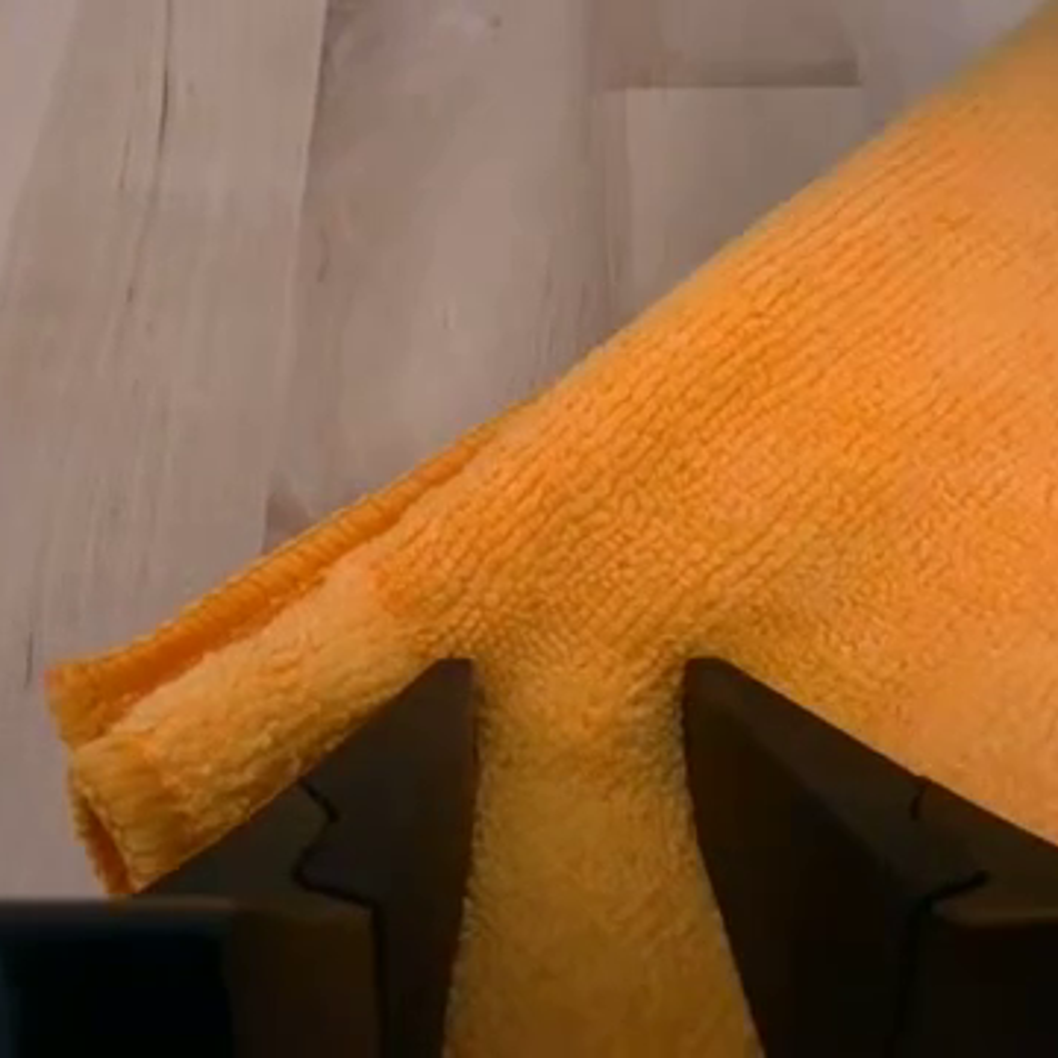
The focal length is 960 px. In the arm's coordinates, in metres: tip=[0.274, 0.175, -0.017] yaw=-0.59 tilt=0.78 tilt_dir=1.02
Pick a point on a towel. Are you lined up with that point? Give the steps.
Towel: pixel (568, 771)
Spot straight below the gripper: (595, 697)
Offset right in the image ≈ -0.003 m
Offset up in the image ≈ -0.008 m
Image right, in the arm's axes = (cos(yaw), sin(yaw)) = (cos(-0.59), sin(-0.59)) = (0.831, -0.556)
Image up, in the arm's axes = (-sin(yaw), cos(yaw)) = (0.556, 0.831)
Move = offset right × image right + offset up × image up = -0.003 × (0.831, -0.556) + (-0.008) × (0.556, 0.831) = (-0.007, -0.005) m
New position = tip + move = (0.274, 0.175) + (-0.007, -0.005) = (0.267, 0.170) m
Distance to move = √((-0.007)² + (-0.005)²) = 0.009 m
Lined up (within 0.02 m)? 0.009 < 0.02, so yes
